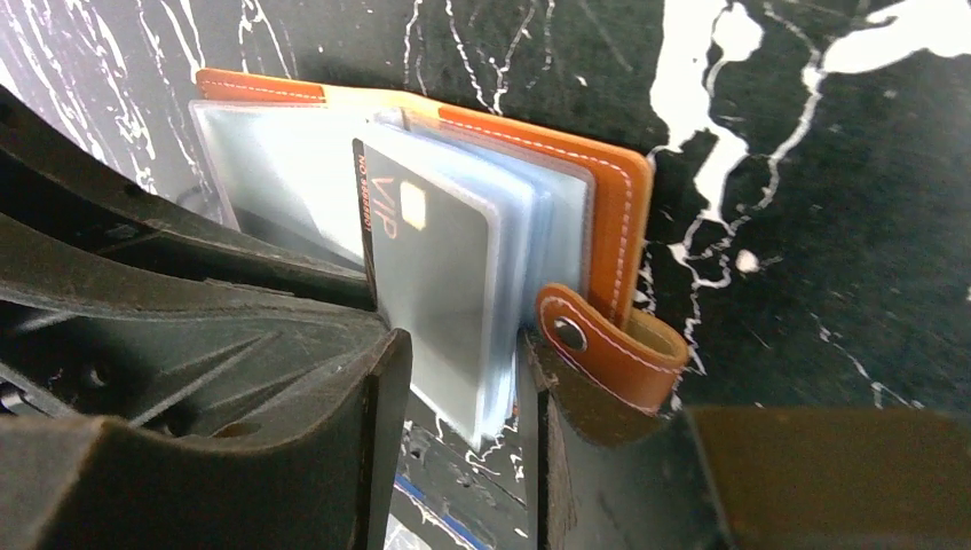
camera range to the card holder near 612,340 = 11 centimetres
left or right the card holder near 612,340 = right
